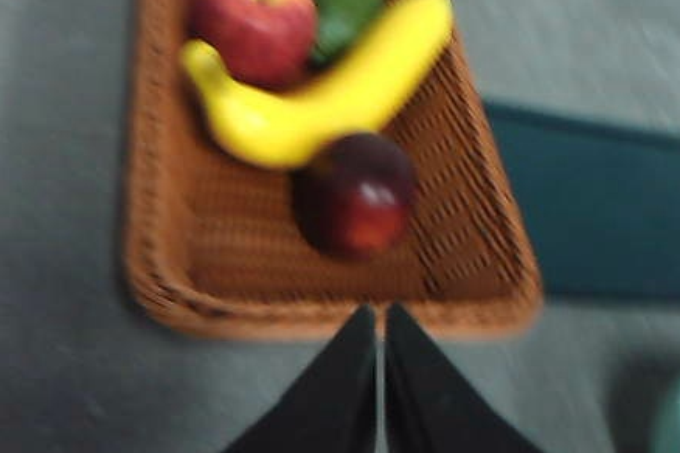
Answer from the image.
Comparing the banana seen at (x=325, y=86) with the plum seen at (x=356, y=193), the fingertips are nearer to the plum.
Measured at the fingertips, my distance to the dark tray seen at (x=627, y=217) is 42.2cm.
The TCP reaches the red apple seen at (x=253, y=19) after a tool-frame translation of 6.7cm to the left, 0.9cm up and 26.3cm forward.
The left/right displacement of the wicker basket seen at (x=168, y=248) relative to the tool tip is 8.9cm to the left.
In the wrist camera view, aligning the jaws with the green fruit seen at (x=345, y=6) takes a move of 2.3cm to the left and 0.7cm up.
Ignoring sideways offset, the wicker basket seen at (x=168, y=248) is ahead of the fingertips along the gripper's axis by 15.4cm.
